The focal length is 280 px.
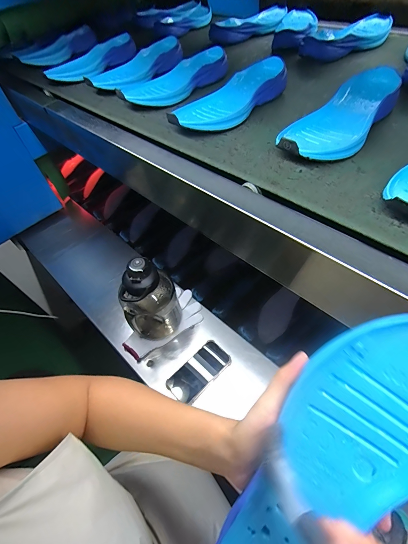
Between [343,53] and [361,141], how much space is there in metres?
0.374

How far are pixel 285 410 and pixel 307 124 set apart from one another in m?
0.415

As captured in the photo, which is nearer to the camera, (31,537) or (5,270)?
(31,537)

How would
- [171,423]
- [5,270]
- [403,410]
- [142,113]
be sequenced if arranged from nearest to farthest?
1. [403,410]
2. [171,423]
3. [142,113]
4. [5,270]

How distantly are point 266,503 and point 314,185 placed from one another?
35.4 centimetres

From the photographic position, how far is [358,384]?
0.682ft

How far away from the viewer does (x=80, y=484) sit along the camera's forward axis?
21.6 centimetres

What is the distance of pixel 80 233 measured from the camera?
36.68 inches

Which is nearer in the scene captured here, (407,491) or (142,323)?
(407,491)

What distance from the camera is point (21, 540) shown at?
16.1 centimetres

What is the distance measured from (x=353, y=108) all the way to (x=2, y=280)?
1.465m

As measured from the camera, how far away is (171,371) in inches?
25.29

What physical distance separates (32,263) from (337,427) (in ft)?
3.439

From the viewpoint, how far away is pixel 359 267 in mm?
292

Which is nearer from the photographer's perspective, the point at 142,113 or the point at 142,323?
the point at 142,113

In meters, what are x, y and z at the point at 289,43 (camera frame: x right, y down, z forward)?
(0.198, -0.532, 0.651)

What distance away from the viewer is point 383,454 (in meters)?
0.197

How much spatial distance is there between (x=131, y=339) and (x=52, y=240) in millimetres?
463

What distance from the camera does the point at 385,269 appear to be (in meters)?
0.284

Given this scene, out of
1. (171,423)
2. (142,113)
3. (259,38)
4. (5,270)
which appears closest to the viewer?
(171,423)

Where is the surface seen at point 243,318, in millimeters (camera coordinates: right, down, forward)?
(107, 123, 747)

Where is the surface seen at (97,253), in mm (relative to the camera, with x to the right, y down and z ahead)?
(-339, -59, 892)

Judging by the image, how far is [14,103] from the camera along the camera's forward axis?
2.257 ft
